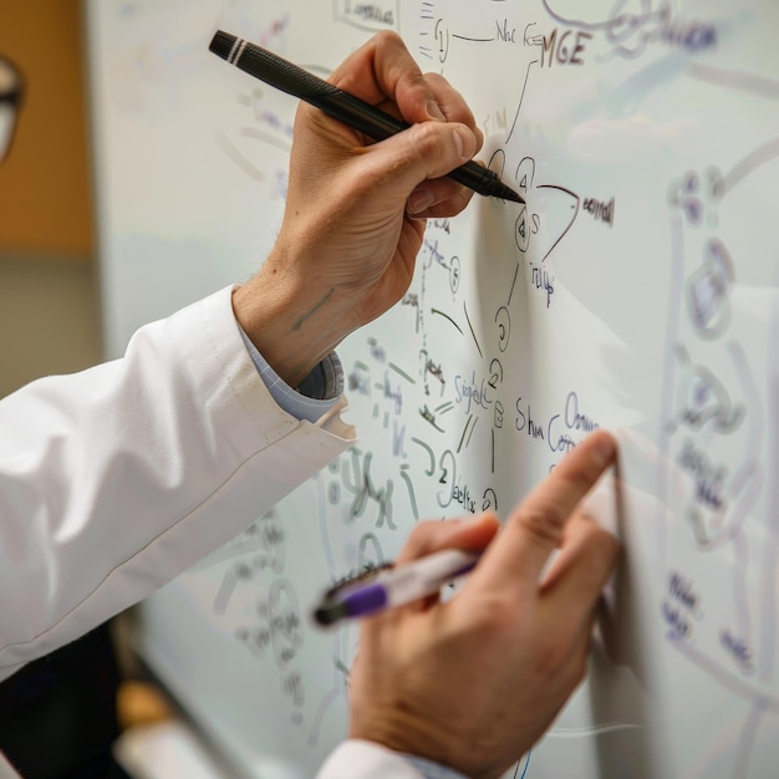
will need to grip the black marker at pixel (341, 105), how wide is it 1.2 cm.
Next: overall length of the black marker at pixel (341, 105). 15.3 cm.
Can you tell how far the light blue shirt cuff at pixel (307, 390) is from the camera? 64.7 cm.
